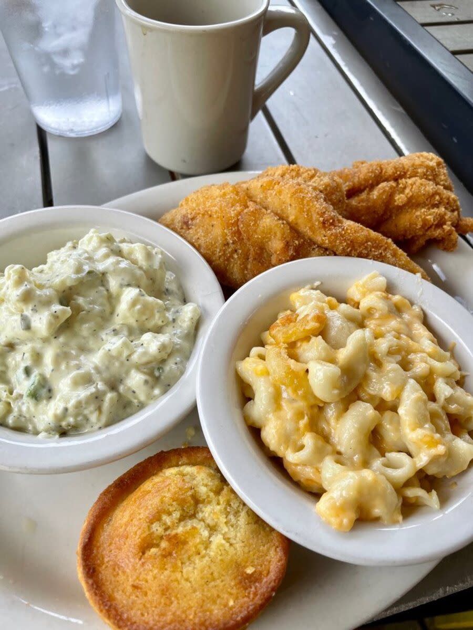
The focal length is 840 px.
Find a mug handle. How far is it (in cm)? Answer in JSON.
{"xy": [289, 58], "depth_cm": 45.5}
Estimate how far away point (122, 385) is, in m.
0.36
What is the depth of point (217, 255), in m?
0.40
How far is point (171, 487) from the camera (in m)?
0.34
